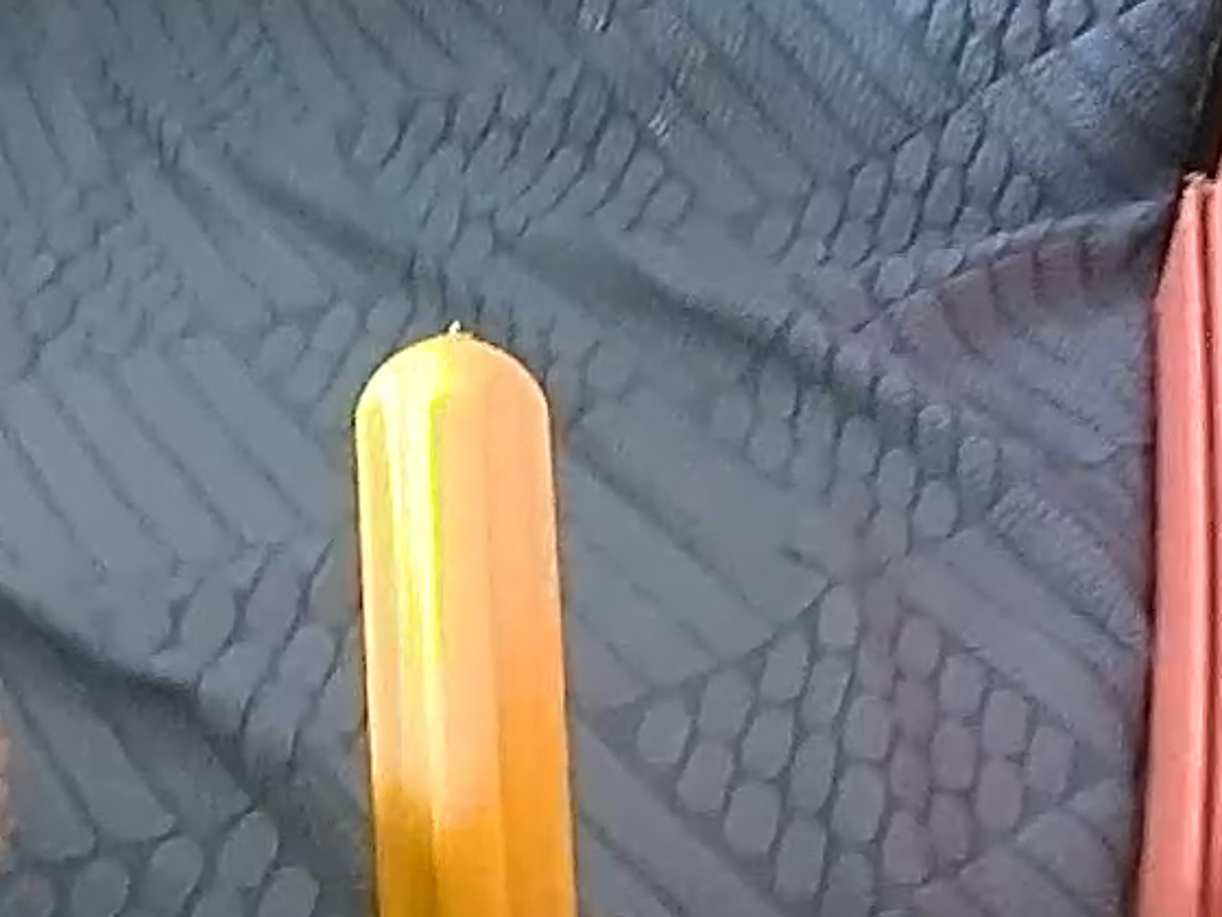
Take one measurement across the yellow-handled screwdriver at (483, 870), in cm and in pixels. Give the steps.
True span ≈ 1.7 cm
Endpoints: (369, 876), (578, 866)
Span in the image = sqrt((578 - 369)^2 + (876 - 866)^2) = 209 px
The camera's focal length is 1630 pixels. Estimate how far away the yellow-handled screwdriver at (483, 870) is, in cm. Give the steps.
Distance from the camera = focal length * true span / span in the image = 1630 * 1.7 / 209 = 13.3 cm
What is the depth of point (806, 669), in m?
0.256
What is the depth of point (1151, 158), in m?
0.325
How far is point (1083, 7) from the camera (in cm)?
31.2
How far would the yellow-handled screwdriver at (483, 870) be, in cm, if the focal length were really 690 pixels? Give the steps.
Distance from the camera = focal length * true span / span in the image = 690 * 1.7 / 209 = 5.6 cm
